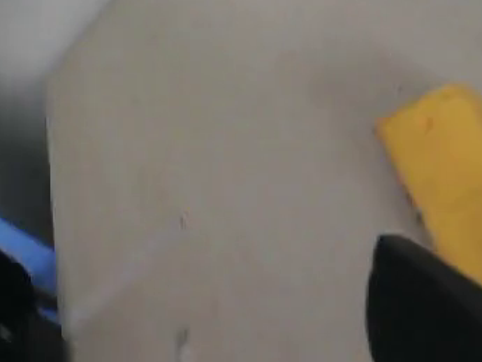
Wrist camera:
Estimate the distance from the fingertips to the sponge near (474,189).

~13.9 centimetres.

